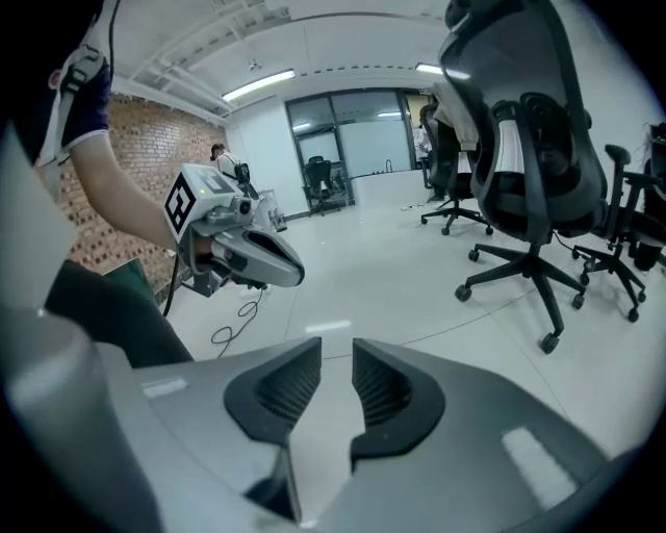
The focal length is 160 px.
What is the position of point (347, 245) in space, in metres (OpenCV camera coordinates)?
(0.077, -0.137, 1.307)

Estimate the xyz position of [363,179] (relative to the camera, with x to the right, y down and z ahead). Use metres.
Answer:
(0.429, -1.366, 2.419)

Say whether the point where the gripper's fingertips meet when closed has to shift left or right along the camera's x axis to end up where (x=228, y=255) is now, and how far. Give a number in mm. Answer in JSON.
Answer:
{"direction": "left", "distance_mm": 116}

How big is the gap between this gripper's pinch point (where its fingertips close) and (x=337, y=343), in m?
0.459

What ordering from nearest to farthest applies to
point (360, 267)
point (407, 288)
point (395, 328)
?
point (395, 328) < point (407, 288) < point (360, 267)

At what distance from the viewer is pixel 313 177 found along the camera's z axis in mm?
2552

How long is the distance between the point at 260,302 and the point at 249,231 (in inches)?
28.90

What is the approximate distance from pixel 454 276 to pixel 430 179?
841 millimetres

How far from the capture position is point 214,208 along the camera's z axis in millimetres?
160

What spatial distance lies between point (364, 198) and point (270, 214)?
5.497 ft

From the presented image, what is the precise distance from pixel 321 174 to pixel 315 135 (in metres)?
1.097

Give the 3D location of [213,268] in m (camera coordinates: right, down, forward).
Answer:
(-0.150, 0.008, 0.160)

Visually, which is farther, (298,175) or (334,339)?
(298,175)

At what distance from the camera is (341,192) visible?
324.1cm

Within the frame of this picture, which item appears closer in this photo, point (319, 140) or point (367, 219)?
point (367, 219)

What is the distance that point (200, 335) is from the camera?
599mm

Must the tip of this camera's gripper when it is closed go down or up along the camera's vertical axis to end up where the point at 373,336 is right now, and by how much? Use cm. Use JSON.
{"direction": "down", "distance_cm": 20.6}

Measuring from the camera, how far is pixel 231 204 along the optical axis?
0.597 ft

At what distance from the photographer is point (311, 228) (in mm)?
2115

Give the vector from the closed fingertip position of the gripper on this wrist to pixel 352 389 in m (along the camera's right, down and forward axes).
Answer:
(0.045, 0.294, 0.244)

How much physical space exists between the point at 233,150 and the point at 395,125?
11.420 ft

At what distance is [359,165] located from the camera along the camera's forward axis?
3.000 m

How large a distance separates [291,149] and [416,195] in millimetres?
2537

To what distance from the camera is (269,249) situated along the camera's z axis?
0.642 feet

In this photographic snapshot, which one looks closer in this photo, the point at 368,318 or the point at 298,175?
the point at 368,318

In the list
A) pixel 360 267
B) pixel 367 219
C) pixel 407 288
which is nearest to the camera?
pixel 407 288

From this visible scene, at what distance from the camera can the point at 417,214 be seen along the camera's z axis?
1778 millimetres
